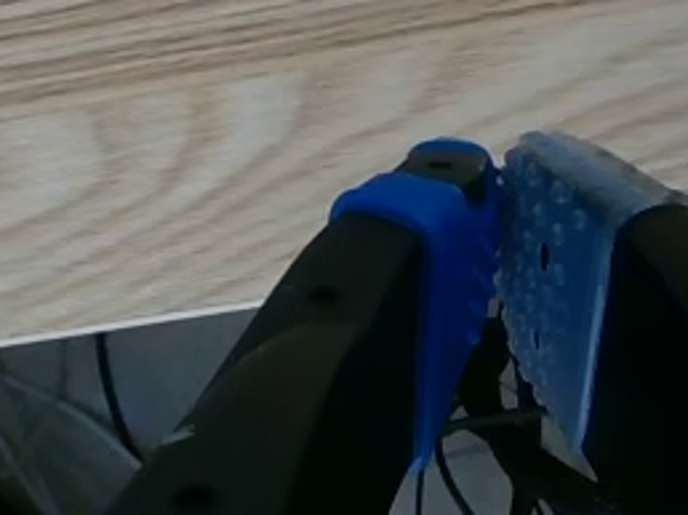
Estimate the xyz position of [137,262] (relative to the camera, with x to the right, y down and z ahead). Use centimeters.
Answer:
(-3.1, 0.1, 16.4)

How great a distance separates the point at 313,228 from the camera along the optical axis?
0.520 ft

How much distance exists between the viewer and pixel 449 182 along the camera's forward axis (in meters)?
0.110

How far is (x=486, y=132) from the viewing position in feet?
0.503

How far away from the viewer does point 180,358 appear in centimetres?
96.1

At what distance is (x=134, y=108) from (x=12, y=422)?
0.884 metres

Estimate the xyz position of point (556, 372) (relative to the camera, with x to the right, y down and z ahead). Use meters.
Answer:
(0.023, 0.012, 0.116)

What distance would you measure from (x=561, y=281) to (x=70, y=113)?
89mm

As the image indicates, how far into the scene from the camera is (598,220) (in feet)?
0.332

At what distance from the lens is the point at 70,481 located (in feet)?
3.219

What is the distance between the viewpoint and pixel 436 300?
10.7cm

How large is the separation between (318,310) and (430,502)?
86.2 cm

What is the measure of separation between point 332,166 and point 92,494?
87.8 centimetres

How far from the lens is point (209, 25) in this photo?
161mm

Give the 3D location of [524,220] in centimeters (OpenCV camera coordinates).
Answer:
(2.1, -0.4, 12.1)

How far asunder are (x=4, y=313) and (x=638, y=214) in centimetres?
10.7

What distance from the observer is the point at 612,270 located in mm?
99
